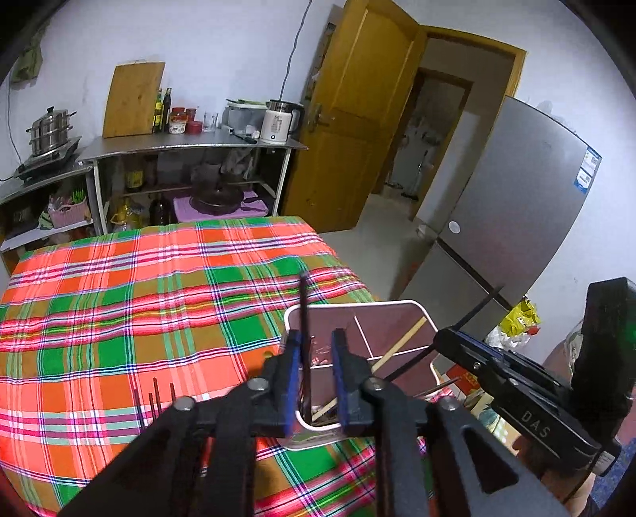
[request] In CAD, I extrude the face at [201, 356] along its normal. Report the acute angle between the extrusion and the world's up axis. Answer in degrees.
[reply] 0 degrees.
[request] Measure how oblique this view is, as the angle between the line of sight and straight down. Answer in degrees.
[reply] 54 degrees.
